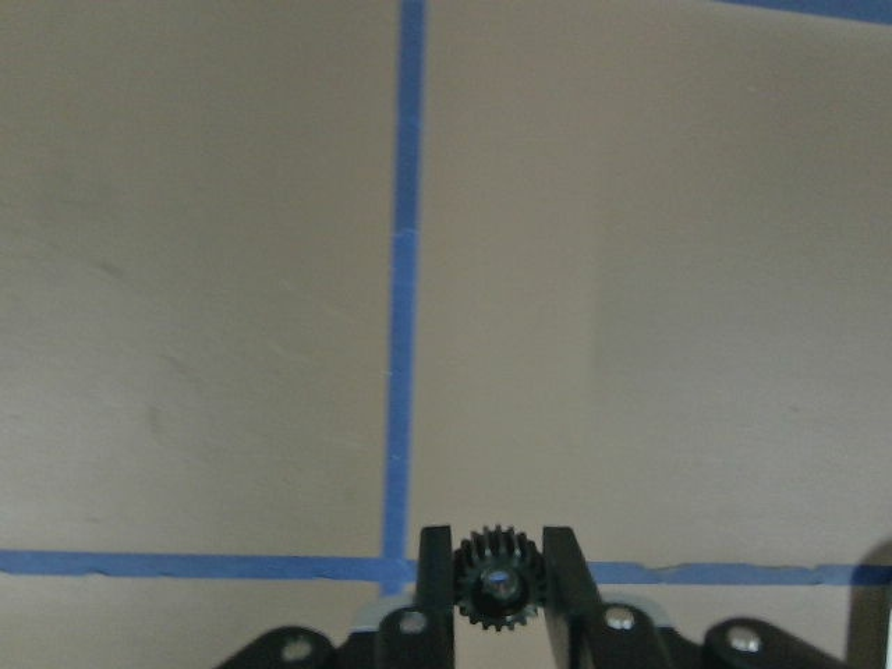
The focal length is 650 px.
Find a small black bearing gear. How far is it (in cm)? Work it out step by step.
Pixel: (499, 565)
Opposite edges: (496, 526), (503, 626)
Size in the image = √((503 - 496)² + (626 - 526)²) = 100 px
Actual size ≈ 2.1 cm
Depth = focal length × actual size / size in the image = 650 × 2.1 / 100 = 13.7 cm
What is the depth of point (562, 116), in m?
0.25
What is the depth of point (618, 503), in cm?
27.6
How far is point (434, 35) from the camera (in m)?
0.24
